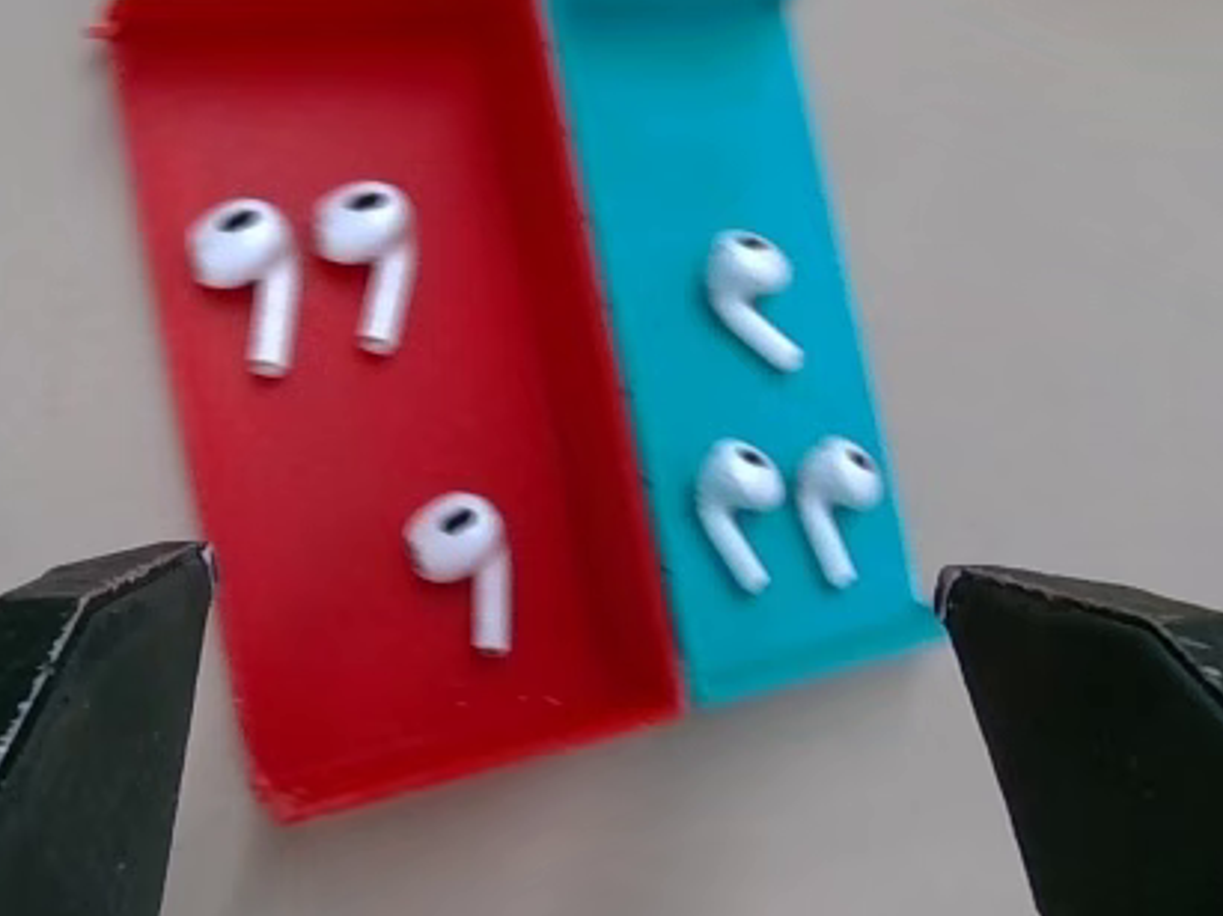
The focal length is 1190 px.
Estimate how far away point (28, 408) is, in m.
0.206
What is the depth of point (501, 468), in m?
0.228
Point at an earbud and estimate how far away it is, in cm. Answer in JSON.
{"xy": [453, 533], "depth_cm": 21.6}
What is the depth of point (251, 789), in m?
0.211
